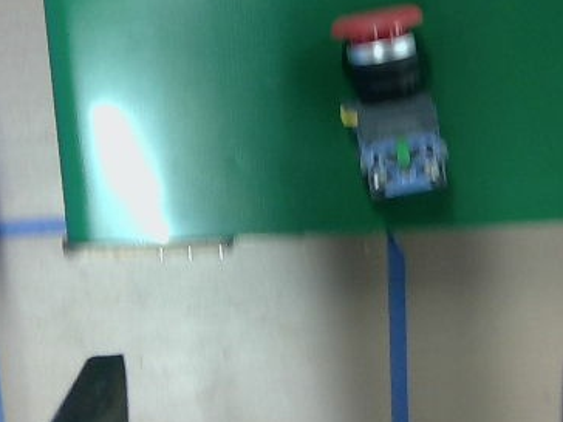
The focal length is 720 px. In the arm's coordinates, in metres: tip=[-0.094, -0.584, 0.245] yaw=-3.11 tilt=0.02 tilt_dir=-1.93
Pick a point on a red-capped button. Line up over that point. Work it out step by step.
Red-capped button: pixel (393, 20)
Spot straight below the gripper: (323, 199)
Gap right in the image: about 0.033 m
Gap up in the image: about 0.082 m
Image right, in the arm's axes = (cos(yaw), sin(yaw)) = (cos(-3.11), sin(-3.11)) = (-1.000, -0.032)
Image up, in the arm's axes = (-sin(yaw), cos(yaw)) = (0.032, -1.000)
Move = gap right * image right + gap up * image up = 0.033 * (-1.000, -0.032) + 0.082 * (0.032, -1.000) = (-0.030, -0.083) m
Target = tip + move = (-0.094, -0.584) + (-0.030, -0.083) = (-0.124, -0.667) m
Distance to move = sqrt((-0.030)^2 + (-0.083)^2) = 0.088 m
Lined up before the move (within 0.02 m)? 0.088 >= 0.02, so no
